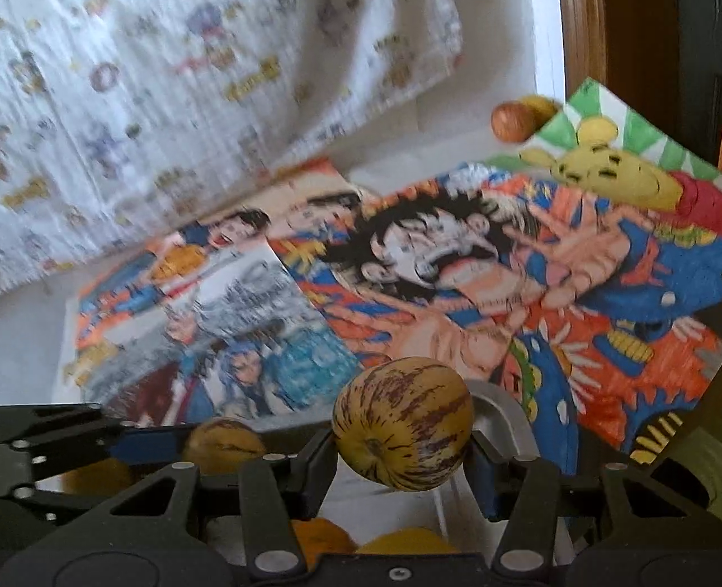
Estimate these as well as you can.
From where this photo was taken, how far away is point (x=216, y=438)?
about 18.2 centimeters
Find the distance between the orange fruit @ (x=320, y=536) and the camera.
about 16.0 centimeters
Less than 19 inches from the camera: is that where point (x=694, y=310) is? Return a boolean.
true
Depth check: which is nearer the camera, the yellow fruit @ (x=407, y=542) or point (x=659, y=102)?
the yellow fruit @ (x=407, y=542)
